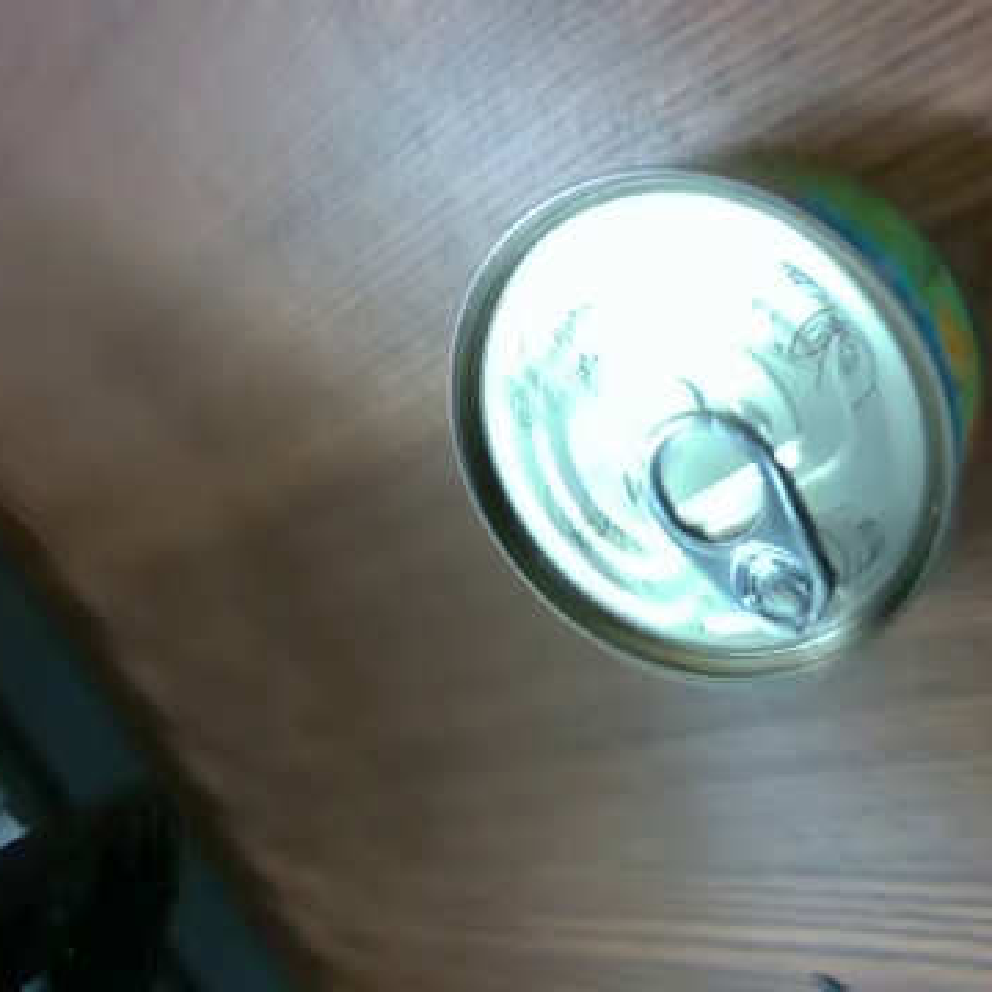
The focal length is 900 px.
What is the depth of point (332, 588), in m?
0.232
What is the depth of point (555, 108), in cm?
15.0
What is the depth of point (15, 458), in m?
0.283
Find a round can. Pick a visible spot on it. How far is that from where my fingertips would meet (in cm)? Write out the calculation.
Where the fingertips would meet: at (609, 822), depth ≈ 9.5 cm
Round can: at (715, 381), depth ≈ 12.2 cm
Ahead = object depth − fingertip depth = 12.2 − 9.5 = 2.7 cm
Right of the fingertips ≈ 1.4 cm
Down from the fingertips ≈ -5.0 cm
Distance = √(ahead² + right² + down²) = √(2.7² + 1.4² + (-5.0)²) = 5.9 cm
